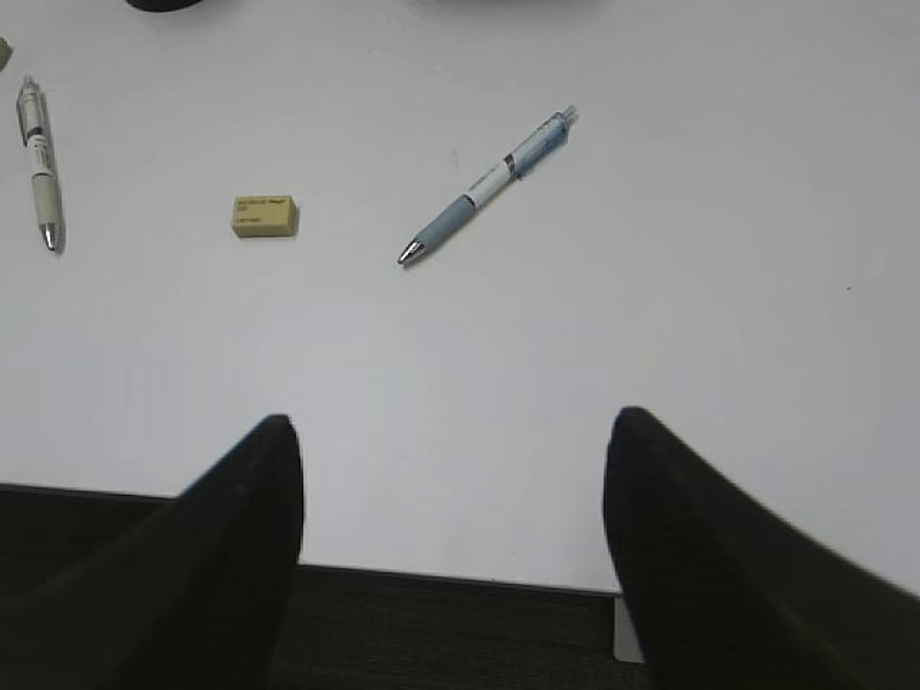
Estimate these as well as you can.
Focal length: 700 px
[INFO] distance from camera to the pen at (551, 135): 41.0 centimeters.
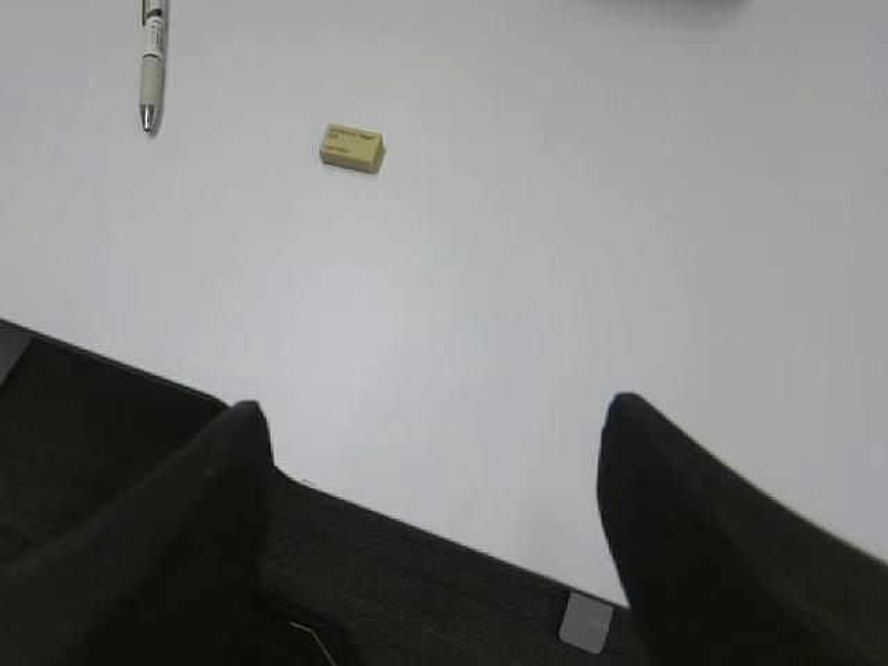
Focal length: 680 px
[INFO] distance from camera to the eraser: 38.3 centimeters.
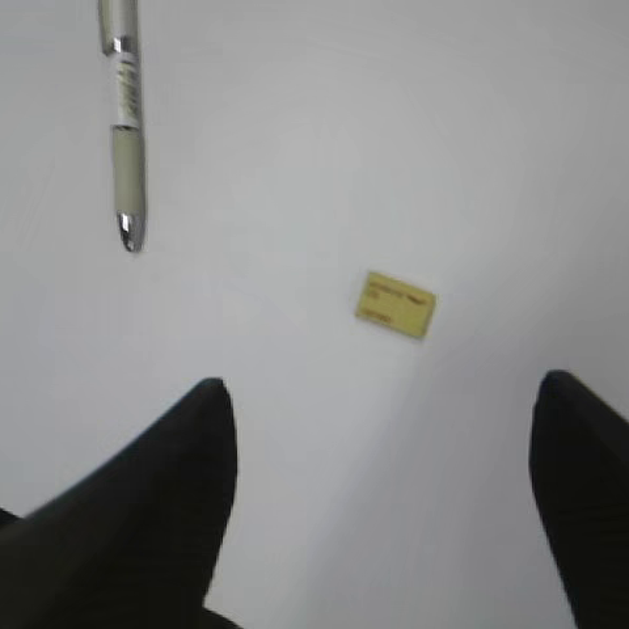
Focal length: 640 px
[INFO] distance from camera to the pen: 28.4 centimeters.
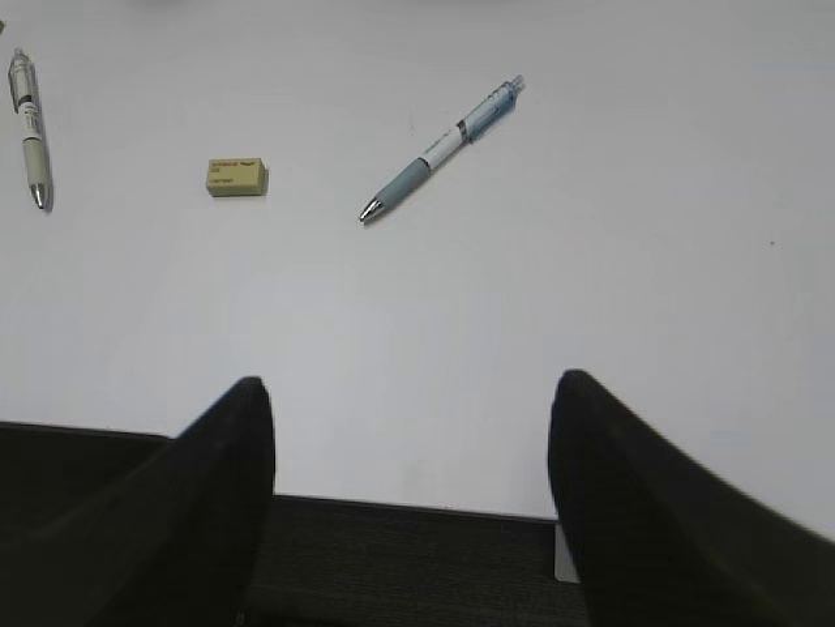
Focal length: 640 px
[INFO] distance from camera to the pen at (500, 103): 40.4 centimeters.
